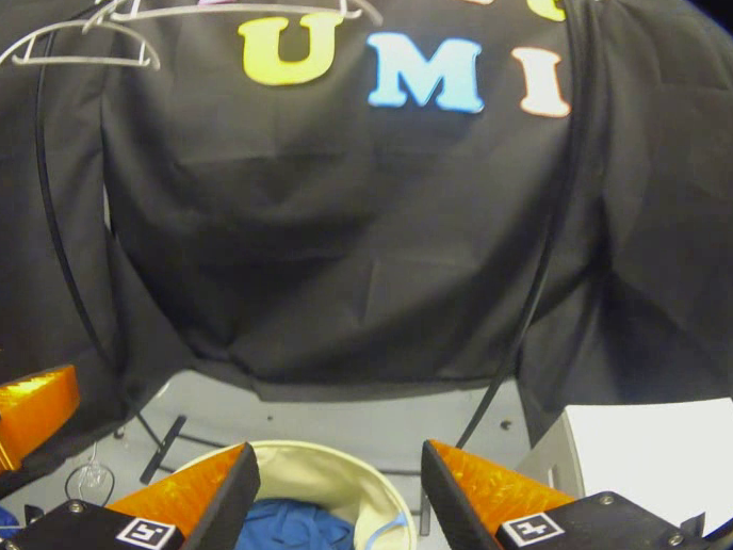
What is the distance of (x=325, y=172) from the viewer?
0.964 m

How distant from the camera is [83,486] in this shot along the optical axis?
569 millimetres

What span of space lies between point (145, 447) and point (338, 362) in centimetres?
77.5

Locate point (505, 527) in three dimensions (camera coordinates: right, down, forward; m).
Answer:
(0.040, 0.075, 0.062)

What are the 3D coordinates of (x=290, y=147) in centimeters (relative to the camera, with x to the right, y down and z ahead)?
(-21.6, -43.1, 92.7)

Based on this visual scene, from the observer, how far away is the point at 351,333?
1.111 metres

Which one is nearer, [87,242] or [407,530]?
[407,530]

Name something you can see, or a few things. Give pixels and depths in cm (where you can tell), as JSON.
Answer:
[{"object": "white cabinet", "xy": [655, 446]}, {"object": "round cream laundry hamper", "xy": [336, 467], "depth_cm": 51.4}]

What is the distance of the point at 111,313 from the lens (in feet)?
2.931

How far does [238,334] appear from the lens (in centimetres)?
117.3

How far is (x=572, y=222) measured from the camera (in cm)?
98.9

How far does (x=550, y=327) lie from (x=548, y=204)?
56.0cm

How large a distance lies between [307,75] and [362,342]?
3.287 feet

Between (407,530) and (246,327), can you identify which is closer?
(407,530)

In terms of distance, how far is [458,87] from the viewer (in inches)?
34.40

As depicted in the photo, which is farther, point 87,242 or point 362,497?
point 87,242

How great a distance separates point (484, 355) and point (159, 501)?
4.423ft

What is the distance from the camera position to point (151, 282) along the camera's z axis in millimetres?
1059
